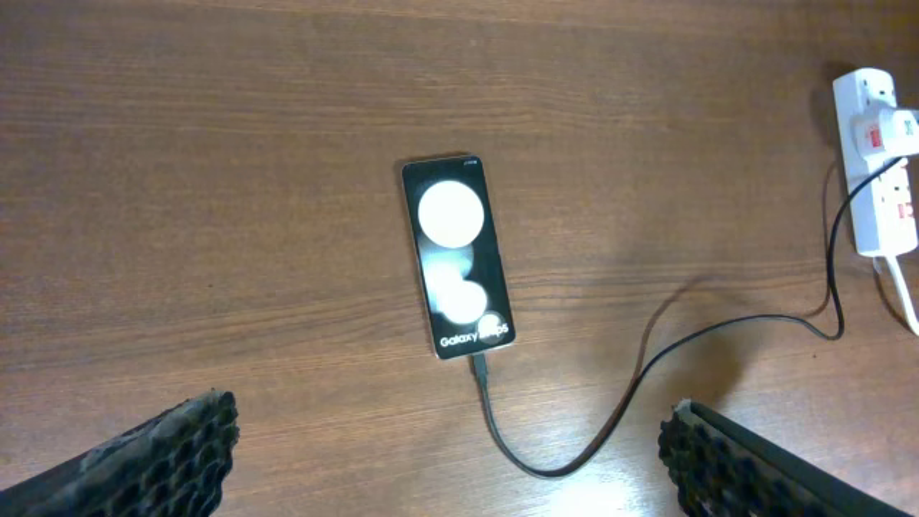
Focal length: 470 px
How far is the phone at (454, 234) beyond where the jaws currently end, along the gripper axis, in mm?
about 293 mm
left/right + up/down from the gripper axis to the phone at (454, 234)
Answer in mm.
left by 5 mm, down by 83 mm
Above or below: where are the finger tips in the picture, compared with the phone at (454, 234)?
below
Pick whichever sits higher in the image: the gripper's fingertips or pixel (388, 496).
the gripper's fingertips
